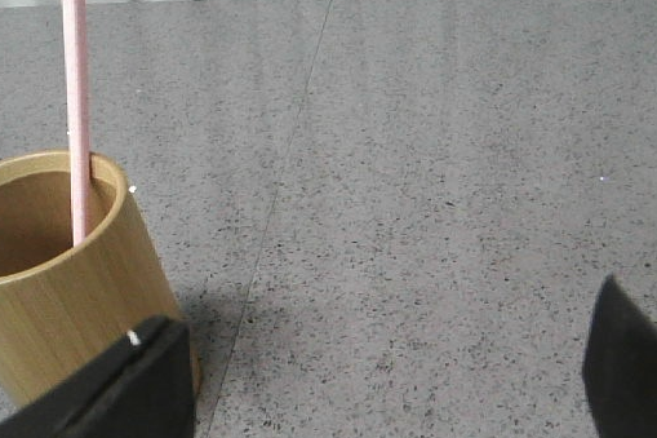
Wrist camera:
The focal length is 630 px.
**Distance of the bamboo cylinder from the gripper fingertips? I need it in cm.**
16.8

